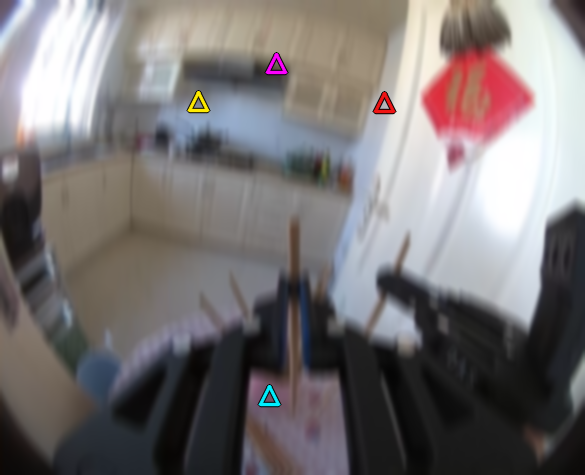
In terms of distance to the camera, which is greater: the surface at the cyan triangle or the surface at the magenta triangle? the surface at the magenta triangle
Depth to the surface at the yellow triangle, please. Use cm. 195.6cm
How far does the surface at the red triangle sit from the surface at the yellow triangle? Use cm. 180.6cm
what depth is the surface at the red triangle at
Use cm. 151.3cm
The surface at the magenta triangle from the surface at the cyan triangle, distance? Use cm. 212.3cm
